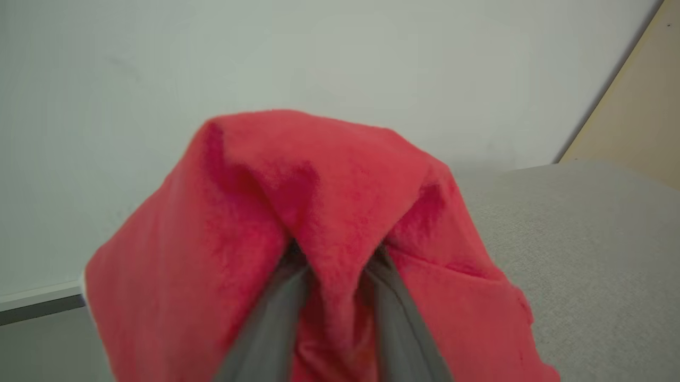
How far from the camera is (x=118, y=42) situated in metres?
0.295

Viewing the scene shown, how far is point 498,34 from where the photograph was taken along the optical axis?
514mm

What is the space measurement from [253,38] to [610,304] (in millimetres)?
491

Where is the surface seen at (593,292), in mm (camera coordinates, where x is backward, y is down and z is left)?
(-205, 69, -216)

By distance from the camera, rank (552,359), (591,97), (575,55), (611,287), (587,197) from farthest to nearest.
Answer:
(591,97), (575,55), (587,197), (611,287), (552,359)

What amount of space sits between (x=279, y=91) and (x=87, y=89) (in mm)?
246

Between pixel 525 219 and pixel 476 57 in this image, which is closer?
pixel 525 219

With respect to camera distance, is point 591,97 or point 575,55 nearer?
point 575,55

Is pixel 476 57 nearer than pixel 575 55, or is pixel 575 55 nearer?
pixel 476 57

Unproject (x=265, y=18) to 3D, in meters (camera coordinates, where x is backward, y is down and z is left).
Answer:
(-0.344, -0.262, 0.099)

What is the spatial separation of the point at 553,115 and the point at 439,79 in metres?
0.546

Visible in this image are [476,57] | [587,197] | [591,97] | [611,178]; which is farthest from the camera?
[591,97]

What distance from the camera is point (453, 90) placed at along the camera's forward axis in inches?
22.00

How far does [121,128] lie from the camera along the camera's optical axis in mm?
350

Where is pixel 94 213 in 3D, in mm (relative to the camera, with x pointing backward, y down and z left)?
(-400, 4, 391)

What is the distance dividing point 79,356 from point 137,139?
0.384 meters

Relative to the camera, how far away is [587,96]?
0.781 metres

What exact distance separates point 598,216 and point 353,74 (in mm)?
411

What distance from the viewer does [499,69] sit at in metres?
0.574

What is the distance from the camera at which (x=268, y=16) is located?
34.3 centimetres

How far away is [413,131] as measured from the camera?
1.913 ft

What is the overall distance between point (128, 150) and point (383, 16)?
0.442 metres

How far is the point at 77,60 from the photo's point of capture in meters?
0.287
